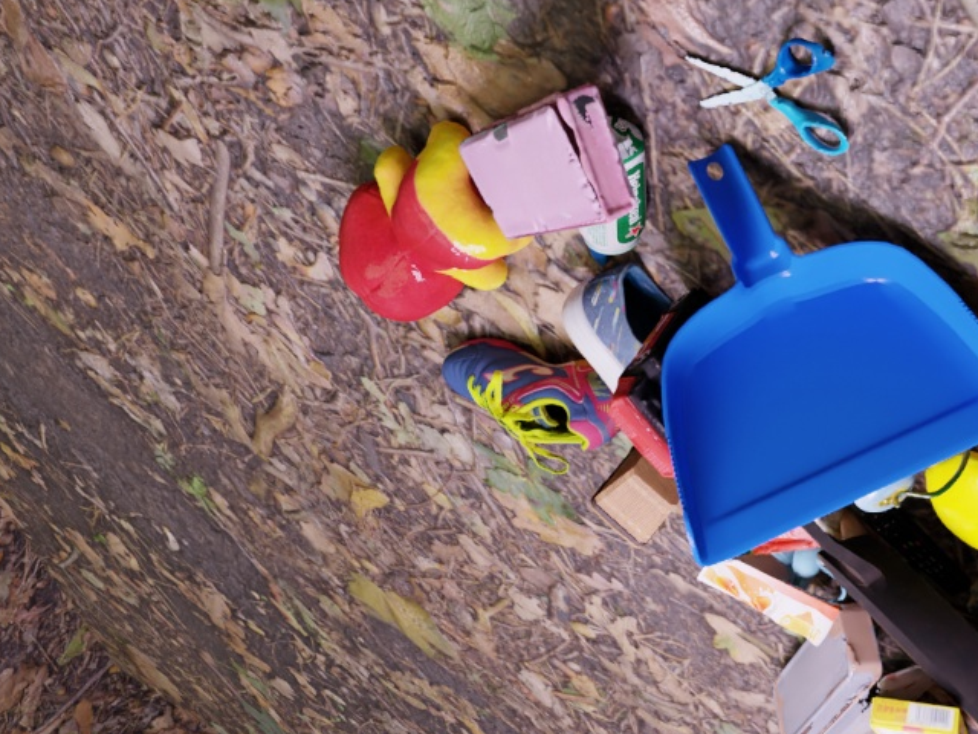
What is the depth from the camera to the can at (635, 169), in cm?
103.0
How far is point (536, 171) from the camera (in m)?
0.979
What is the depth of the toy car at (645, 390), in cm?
103.1
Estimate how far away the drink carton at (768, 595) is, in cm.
124.2
